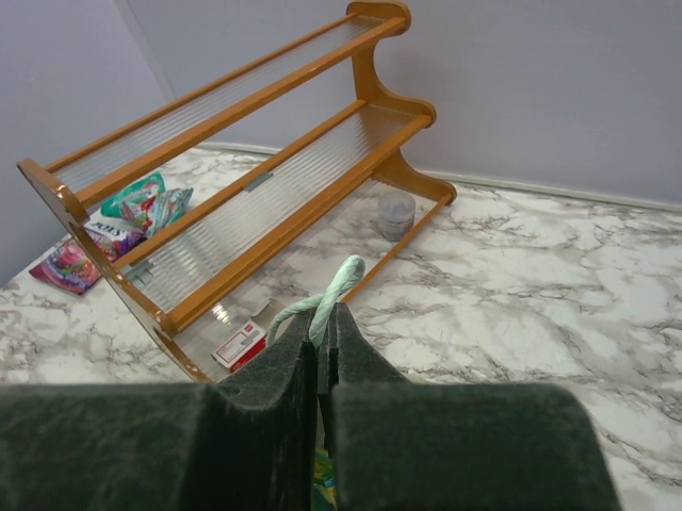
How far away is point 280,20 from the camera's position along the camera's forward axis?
0.74 metres

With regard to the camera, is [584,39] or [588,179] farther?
[588,179]

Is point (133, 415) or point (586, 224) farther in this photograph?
point (586, 224)

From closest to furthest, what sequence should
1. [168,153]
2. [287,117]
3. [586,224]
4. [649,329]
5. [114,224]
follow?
[168,153] → [649,329] → [586,224] → [114,224] → [287,117]

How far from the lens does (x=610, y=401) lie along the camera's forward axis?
45.4cm

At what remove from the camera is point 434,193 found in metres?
0.73

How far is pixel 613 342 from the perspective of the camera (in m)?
0.50

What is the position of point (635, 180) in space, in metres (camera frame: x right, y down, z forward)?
(0.473, -0.125, 0.670)

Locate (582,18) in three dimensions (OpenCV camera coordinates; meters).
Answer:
(0.320, -0.320, 0.554)

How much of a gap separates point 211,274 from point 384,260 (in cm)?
26.1

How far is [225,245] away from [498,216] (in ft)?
1.46

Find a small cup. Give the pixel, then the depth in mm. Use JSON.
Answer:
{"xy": [396, 213], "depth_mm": 656}

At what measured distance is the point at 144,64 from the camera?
0.93 metres

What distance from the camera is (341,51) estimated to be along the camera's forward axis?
19.75 inches

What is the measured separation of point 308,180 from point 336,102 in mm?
307

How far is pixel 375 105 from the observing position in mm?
693

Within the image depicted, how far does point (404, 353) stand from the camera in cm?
53.3

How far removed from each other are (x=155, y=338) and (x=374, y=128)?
0.44m
